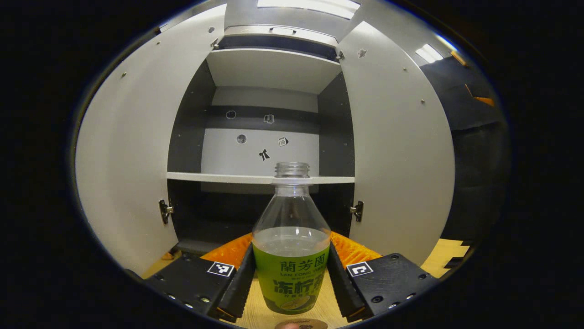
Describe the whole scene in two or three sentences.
A wide-angle, circular view shows a clear plastic container with a green label between the dark jaws of a gripper. Behind it stands a white and grey piece of furniture with its two doors open and a shelf inside. The edges of the picture are black.
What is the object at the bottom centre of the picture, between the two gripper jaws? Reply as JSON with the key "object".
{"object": "bottle"}
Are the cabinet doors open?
Yes, both cabinet doors are open.
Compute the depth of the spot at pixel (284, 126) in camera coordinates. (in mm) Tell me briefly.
Estimated at 576 mm.
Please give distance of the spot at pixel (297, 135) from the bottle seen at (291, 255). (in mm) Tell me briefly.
Straight line: 551 mm.
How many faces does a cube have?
A cube has six faces.
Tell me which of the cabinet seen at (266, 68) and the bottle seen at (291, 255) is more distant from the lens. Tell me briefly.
It's the cabinet.
